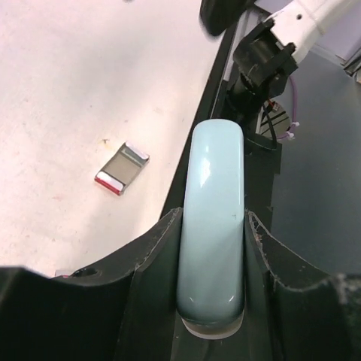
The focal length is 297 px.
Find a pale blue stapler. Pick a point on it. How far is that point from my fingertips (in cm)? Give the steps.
Where the fingertips would meet: at (212, 217), depth ≈ 14.9 cm
Pale blue stapler: at (213, 174), depth ≈ 14.2 cm
Ahead = object depth − fingertip depth = 14.2 − 14.9 = -0.7 cm
Right of the fingertips ≈ 0.1 cm
Down from the fingertips ≈ -2.2 cm
Distance = √(ahead² + right² + down²) = √((-0.7)² + 0.1² + (-2.2)²) = 2.3 cm
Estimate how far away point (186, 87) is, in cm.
50.8
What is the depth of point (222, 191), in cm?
13.6
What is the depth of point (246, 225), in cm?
12.3
